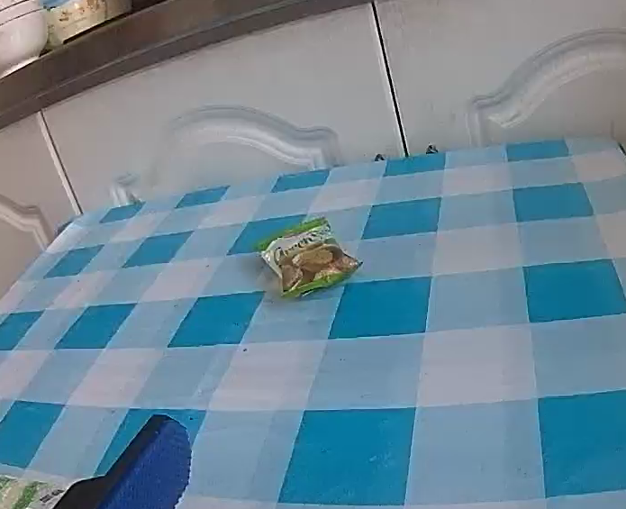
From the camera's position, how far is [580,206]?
36.3cm

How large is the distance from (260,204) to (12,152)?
379mm

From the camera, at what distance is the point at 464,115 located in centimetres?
50.7

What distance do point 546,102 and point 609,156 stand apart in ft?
0.302

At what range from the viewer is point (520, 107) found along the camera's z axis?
1.605 feet

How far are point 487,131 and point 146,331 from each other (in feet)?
1.175

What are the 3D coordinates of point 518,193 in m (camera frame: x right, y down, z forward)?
(0.157, -0.048, 0.407)

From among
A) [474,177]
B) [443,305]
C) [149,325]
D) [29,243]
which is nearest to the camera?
[443,305]

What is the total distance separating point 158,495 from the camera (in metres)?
0.099

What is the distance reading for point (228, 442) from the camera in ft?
0.872

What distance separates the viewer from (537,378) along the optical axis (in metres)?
0.242

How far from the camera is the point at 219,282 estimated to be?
411mm

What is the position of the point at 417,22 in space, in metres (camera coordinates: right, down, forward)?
(0.089, -0.213, 0.470)

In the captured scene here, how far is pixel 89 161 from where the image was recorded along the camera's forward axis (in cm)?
62.4

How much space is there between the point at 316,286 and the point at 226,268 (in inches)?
4.23

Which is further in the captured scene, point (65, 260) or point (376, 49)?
point (65, 260)

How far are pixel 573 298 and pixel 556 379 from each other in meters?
0.064

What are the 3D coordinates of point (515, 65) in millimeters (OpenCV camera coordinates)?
(183, -178, 470)

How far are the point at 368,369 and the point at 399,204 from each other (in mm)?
192

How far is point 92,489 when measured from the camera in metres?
0.085

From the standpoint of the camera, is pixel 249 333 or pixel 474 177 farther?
pixel 474 177

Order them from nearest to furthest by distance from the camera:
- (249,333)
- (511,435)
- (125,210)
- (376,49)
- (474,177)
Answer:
(511,435) → (249,333) → (474,177) → (376,49) → (125,210)

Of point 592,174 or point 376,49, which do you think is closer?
point 592,174
